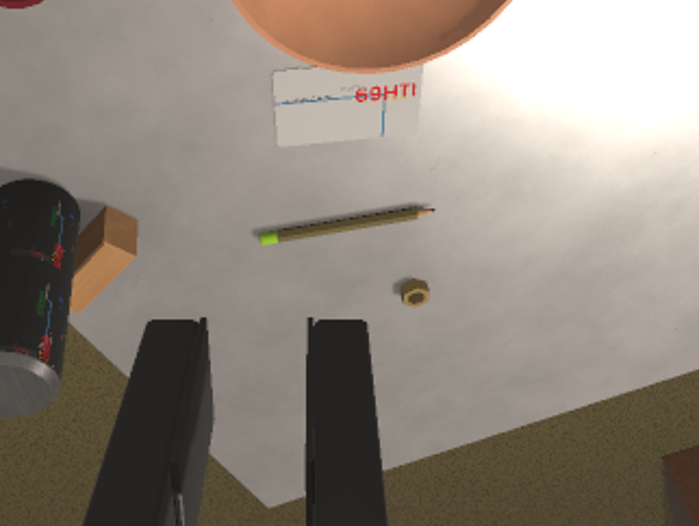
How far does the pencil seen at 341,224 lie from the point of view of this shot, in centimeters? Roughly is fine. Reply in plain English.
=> 53 centimeters, roughly.
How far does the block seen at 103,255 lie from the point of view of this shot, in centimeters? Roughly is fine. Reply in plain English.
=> 47 centimeters, roughly.
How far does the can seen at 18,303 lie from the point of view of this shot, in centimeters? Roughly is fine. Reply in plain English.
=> 40 centimeters, roughly.
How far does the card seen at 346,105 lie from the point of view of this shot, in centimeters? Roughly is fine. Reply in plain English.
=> 46 centimeters, roughly.
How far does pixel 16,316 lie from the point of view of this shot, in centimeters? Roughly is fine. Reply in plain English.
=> 39 centimeters, roughly.
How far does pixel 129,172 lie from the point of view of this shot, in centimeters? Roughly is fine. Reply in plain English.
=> 47 centimeters, roughly.
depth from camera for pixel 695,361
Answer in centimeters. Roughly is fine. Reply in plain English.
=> 74 centimeters.
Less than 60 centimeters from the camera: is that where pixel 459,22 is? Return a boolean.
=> true
